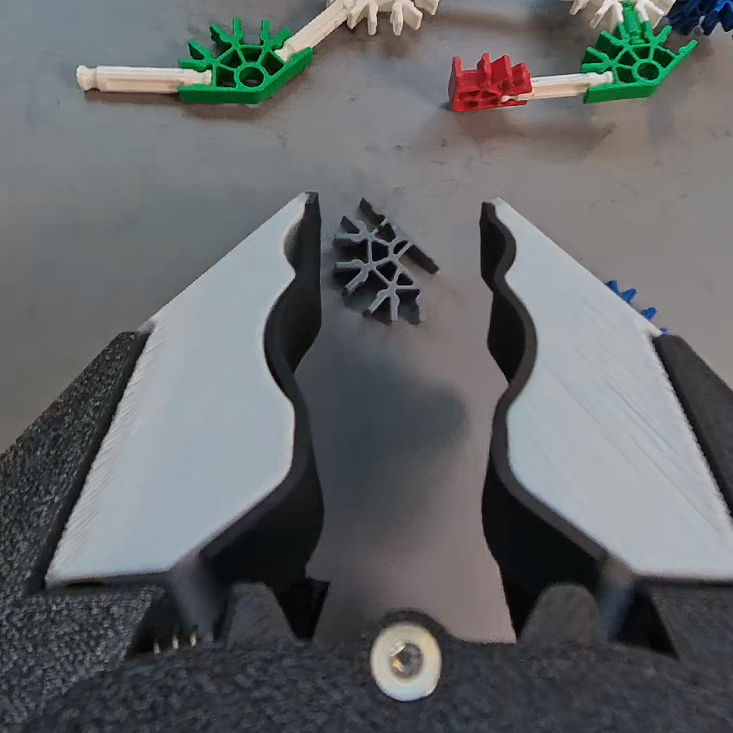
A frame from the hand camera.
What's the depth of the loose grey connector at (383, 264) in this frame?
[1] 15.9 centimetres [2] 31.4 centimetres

[1] 15.9 centimetres

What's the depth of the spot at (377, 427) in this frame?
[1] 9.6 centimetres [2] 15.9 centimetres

[2] 15.9 centimetres

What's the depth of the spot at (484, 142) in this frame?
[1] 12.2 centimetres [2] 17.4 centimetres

[2] 17.4 centimetres

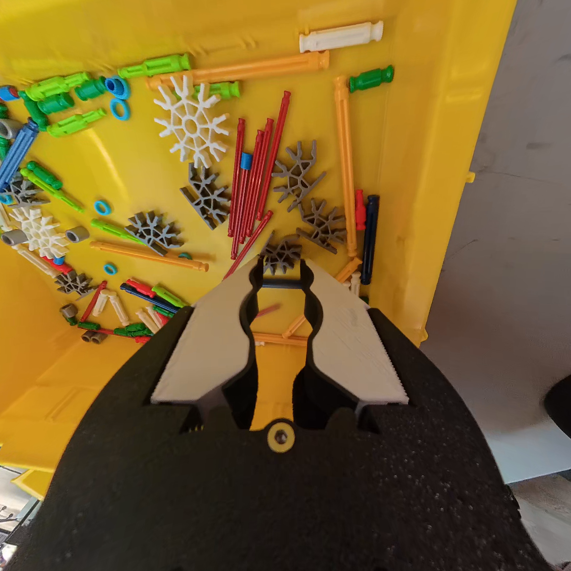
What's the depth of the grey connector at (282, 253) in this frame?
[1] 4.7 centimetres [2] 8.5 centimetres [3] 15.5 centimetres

[3] 15.5 centimetres

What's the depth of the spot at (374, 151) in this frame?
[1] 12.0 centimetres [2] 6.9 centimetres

[1] 12.0 centimetres

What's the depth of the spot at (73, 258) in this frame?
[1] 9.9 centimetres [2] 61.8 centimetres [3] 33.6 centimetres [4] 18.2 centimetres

[4] 18.2 centimetres

